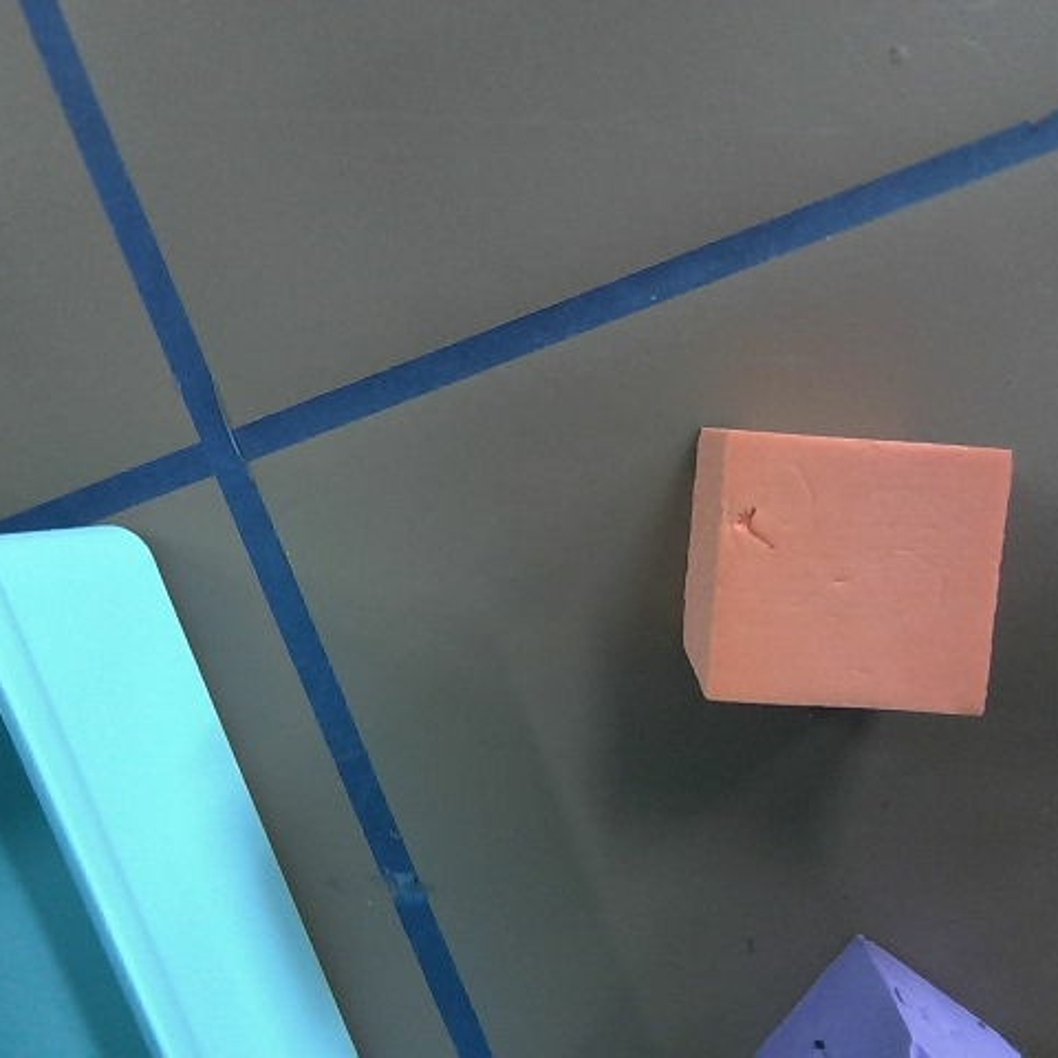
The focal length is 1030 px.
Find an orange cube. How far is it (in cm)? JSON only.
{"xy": [845, 556], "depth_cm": 22.7}
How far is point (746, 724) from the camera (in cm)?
29.3
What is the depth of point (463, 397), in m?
0.284
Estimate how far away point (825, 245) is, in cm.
27.6
